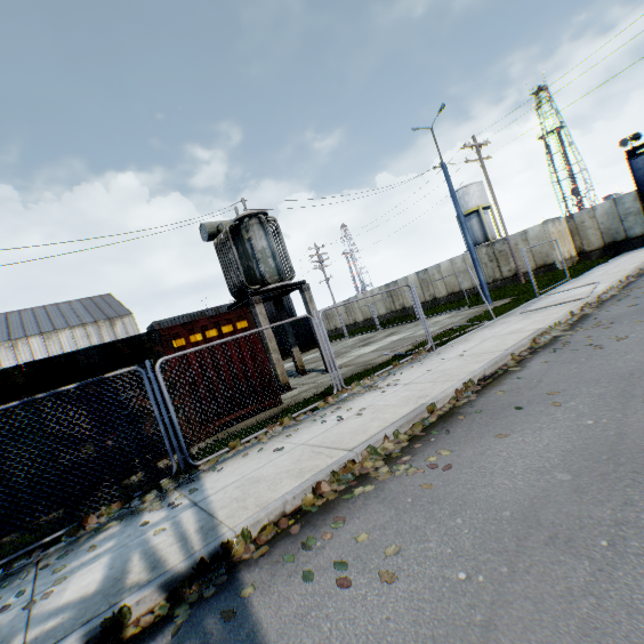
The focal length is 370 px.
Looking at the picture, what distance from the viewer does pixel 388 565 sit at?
9.70ft

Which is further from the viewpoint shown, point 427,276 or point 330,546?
point 427,276

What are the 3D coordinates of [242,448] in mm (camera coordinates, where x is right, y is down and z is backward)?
(-1515, 2416, -6943)

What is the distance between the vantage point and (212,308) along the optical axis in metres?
29.9

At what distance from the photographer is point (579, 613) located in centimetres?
207

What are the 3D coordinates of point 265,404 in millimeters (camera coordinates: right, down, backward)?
(-1598, 2352, -10289)

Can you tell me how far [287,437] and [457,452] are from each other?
3.43 m

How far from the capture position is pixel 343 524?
377 cm

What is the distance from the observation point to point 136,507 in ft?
18.4

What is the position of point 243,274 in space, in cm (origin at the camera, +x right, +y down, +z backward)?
(-282, -168, -1317)

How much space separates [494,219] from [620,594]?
51.3 metres

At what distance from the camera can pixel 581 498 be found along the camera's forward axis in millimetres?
2985

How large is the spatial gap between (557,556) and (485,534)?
0.54m

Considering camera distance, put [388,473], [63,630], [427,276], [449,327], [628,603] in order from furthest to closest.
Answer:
[427,276]
[449,327]
[388,473]
[63,630]
[628,603]

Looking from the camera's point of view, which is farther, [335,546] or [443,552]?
[335,546]

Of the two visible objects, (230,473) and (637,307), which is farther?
(637,307)

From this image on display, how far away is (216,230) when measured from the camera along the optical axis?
15249 millimetres

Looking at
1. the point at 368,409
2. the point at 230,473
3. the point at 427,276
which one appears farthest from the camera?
the point at 427,276

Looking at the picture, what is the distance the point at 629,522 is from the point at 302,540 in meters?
2.79

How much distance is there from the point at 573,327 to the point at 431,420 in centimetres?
562

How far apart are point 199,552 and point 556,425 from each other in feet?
14.1

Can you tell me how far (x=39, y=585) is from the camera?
14.0ft

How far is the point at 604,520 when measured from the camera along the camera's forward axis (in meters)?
2.68
